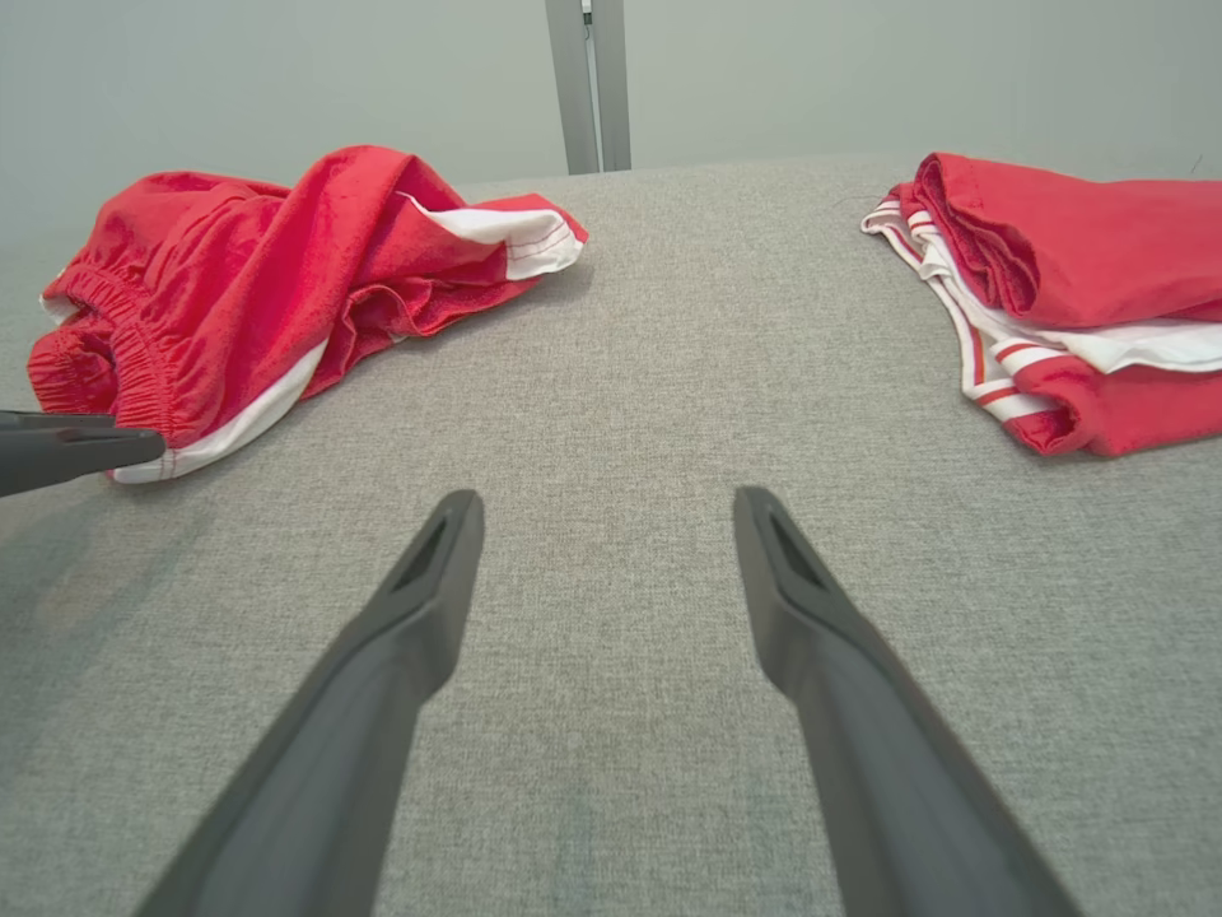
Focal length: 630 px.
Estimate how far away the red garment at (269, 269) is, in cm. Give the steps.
Real size ≈ 19.3 cm
Edge pixels: (38, 396), (438, 178)
Size in pixels = √((438 − 38)² + (396 − 178)²) = 456 px
Depth = focal length × real size ÷ size in pixels = 630 × 19.3 ÷ 456 = 26.7 cm
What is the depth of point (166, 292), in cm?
26.1
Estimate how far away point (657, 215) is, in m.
0.364
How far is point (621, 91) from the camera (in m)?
0.675
